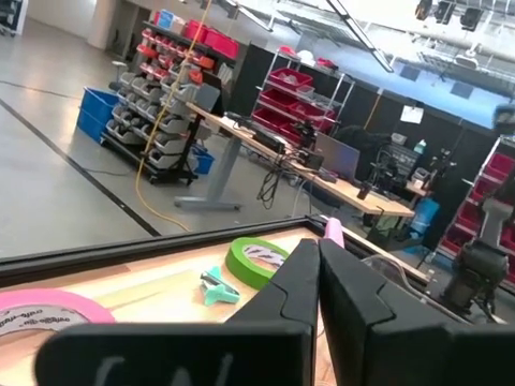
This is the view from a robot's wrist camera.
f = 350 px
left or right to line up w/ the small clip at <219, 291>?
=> left
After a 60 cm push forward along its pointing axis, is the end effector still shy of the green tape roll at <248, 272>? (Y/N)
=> N.
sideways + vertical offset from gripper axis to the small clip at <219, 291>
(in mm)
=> 95 left and 198 down
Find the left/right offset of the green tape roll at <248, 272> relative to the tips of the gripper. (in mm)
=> 68 left
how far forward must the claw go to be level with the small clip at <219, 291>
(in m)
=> 0.262
